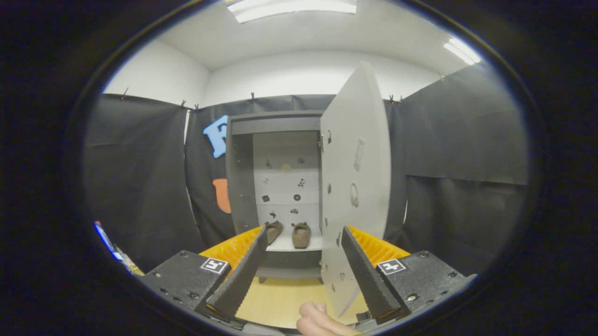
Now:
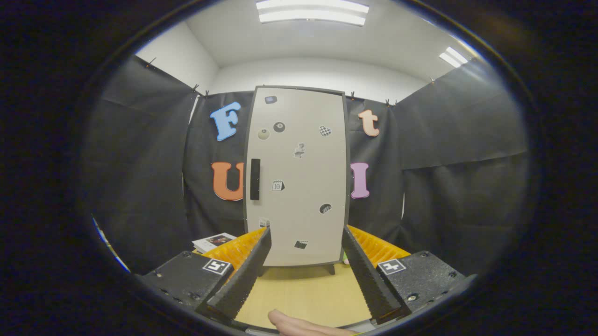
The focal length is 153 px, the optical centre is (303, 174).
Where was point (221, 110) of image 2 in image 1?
[213, 125]
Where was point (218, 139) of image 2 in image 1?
[215, 156]
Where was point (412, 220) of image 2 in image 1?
[413, 228]
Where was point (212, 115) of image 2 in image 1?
[205, 131]
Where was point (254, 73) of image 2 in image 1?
[247, 76]
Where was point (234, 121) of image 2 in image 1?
[227, 136]
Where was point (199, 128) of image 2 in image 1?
[195, 145]
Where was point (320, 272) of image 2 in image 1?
[314, 282]
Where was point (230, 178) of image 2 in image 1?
[232, 194]
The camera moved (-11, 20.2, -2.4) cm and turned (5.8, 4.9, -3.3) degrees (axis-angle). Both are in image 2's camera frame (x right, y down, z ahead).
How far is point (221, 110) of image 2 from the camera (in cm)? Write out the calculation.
In image 1: (213, 125)
Lens distortion: too large to triangulate
Depth ≈ 99.8 cm
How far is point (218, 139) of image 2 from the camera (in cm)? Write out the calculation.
In image 1: (215, 156)
Lens distortion: too large to triangulate
Depth ≈ 98.9 cm
